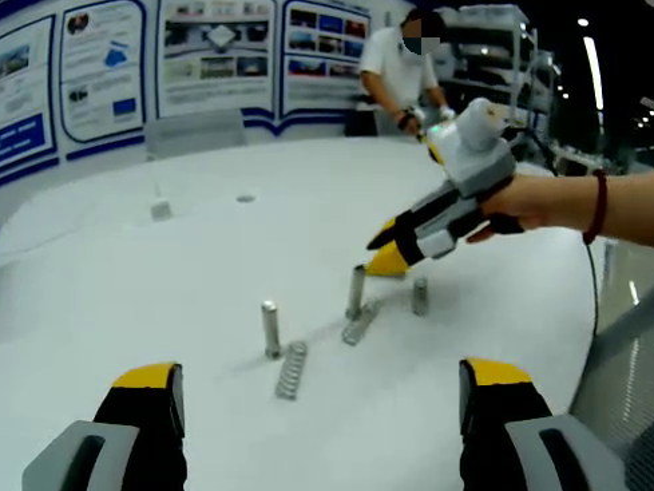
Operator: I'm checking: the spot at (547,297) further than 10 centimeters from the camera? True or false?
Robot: True
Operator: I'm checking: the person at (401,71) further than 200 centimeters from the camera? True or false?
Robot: False
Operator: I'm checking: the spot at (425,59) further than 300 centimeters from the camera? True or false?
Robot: False
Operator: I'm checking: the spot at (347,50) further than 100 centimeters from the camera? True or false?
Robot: True
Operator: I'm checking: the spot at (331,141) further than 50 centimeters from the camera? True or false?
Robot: True
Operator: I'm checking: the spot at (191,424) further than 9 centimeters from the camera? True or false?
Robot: True
